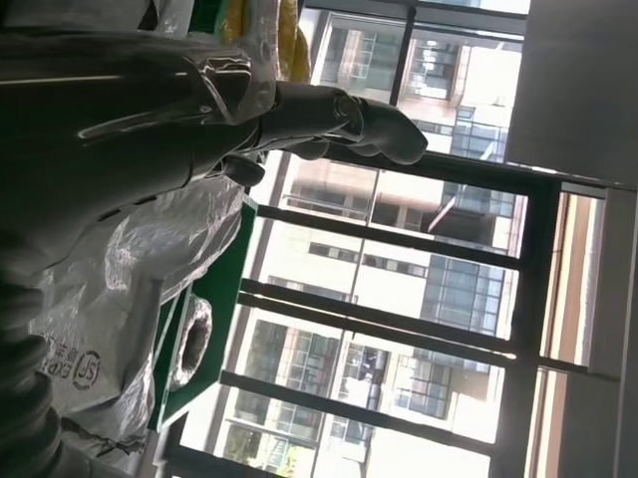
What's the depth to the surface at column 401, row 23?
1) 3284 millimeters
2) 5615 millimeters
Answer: 1
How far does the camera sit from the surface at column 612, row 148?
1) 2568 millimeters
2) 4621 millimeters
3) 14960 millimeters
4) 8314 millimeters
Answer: 1
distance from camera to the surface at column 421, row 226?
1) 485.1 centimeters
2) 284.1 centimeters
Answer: 2
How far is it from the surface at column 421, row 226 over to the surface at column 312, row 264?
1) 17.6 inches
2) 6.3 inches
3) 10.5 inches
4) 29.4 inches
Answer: 4
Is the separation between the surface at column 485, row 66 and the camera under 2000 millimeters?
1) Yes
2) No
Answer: 2
